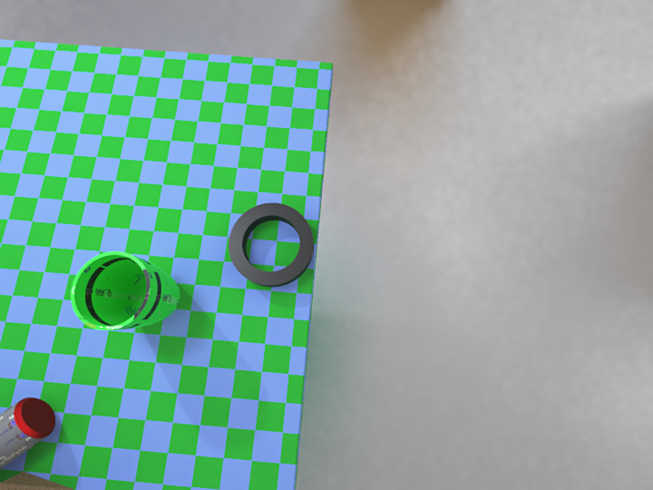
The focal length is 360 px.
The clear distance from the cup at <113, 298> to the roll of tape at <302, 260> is 7.7 cm.
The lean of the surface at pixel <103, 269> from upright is 2 degrees.
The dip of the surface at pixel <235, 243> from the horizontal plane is 0 degrees.
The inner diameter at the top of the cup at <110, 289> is 7.6 cm.
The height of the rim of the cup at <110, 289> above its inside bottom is 9.5 cm.
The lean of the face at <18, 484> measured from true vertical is 0 degrees.
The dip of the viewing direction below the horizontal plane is 78 degrees.
